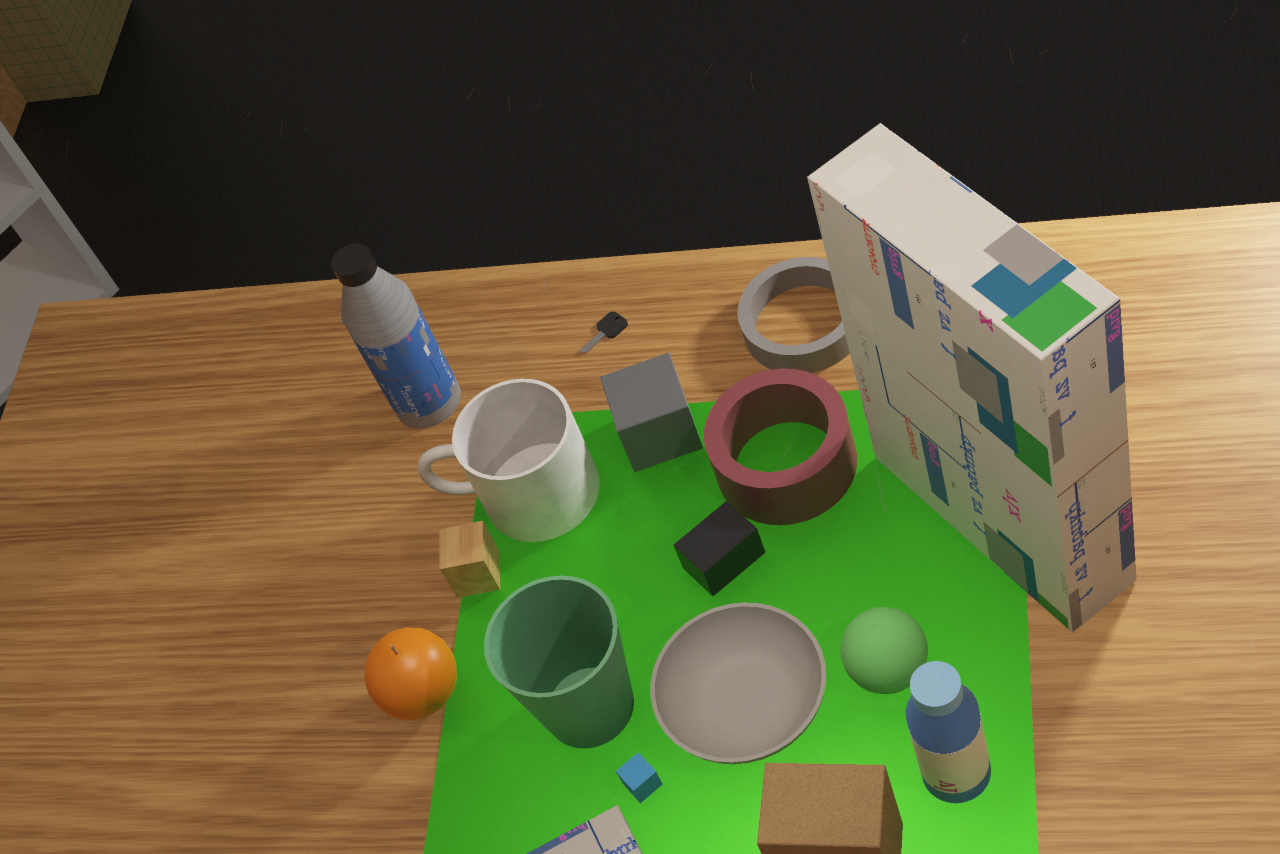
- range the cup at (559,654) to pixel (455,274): 0.40 m.
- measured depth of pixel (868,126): 2.87 m.
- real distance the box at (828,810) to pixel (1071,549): 0.22 m.
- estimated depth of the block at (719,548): 1.33 m.
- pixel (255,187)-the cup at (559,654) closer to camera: The cup at (559,654).
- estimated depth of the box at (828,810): 1.14 m.
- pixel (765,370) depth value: 1.45 m.
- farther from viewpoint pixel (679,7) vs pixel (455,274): Pixel (679,7).
